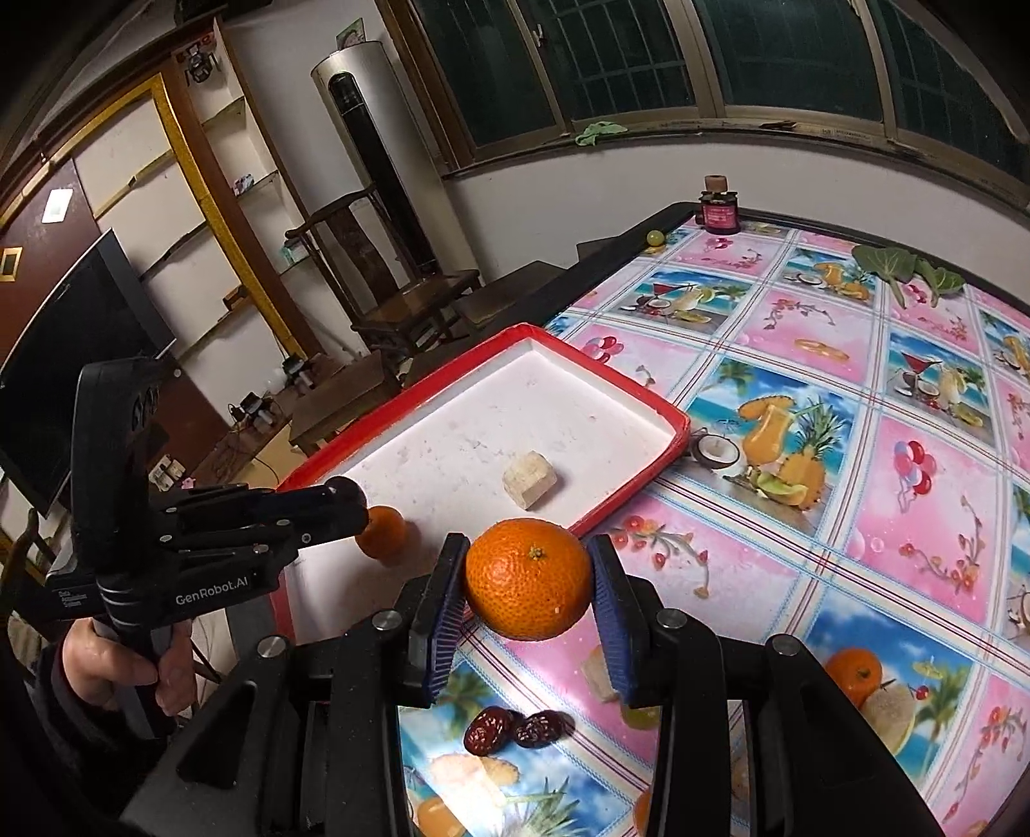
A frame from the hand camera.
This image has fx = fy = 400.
[request] Turn the image upside down: which of the dark date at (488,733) or the large orange at (527,570) would now appear lower?
[reply] the large orange
[request] To make the dark date as far from the camera as the large orange at (527,570), which way would the dark date need to move, toward the camera or away from the camera?
[reply] toward the camera
[request] If the robot must leave behind whichever item appears nearer the bottom of the photo, which of the large orange at (527,570) or the dark date does it take?
[reply] the large orange
[request] A shout from the camera bounces off each object. Which of the dark date or the large orange at (527,570) sends its echo back quicker?
[reply] the large orange
